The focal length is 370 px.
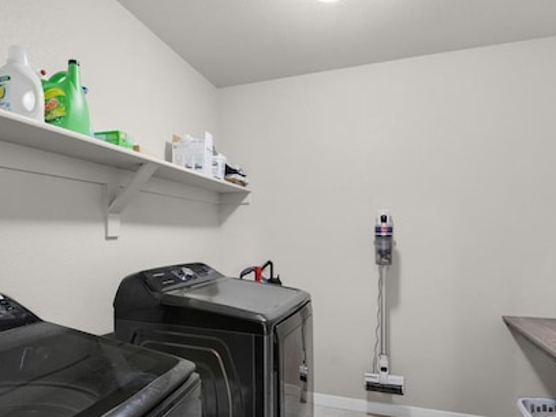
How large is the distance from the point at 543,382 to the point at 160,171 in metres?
2.73

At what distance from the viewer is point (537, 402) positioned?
240 cm

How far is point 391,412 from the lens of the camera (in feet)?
8.84

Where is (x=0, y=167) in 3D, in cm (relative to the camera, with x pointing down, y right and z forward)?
(-15, -100, 125)

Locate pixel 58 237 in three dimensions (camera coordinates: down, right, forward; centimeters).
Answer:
(12, -92, 146)

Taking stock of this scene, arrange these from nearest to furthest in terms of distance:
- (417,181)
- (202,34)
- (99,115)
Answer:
(99,115) → (202,34) → (417,181)

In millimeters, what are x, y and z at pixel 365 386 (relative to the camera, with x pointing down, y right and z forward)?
(1303, 625, 2728)

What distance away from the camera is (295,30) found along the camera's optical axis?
2371 millimetres

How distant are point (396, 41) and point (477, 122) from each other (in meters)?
0.77

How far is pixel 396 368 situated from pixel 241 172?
182 centimetres

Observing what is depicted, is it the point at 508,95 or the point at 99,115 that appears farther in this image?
the point at 508,95

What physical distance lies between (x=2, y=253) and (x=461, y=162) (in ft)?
8.90

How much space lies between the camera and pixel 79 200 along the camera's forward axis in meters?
1.59

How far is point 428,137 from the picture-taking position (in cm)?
278

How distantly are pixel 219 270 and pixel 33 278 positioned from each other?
5.82ft

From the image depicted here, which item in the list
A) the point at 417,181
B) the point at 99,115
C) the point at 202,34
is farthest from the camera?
the point at 417,181

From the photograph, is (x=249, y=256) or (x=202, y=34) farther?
(x=249, y=256)

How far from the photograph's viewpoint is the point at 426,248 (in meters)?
2.73

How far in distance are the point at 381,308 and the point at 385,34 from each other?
1816mm

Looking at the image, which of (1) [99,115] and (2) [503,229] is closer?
(1) [99,115]

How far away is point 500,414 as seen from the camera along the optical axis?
101 inches

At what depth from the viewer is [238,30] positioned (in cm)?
234

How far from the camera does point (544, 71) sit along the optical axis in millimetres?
2637
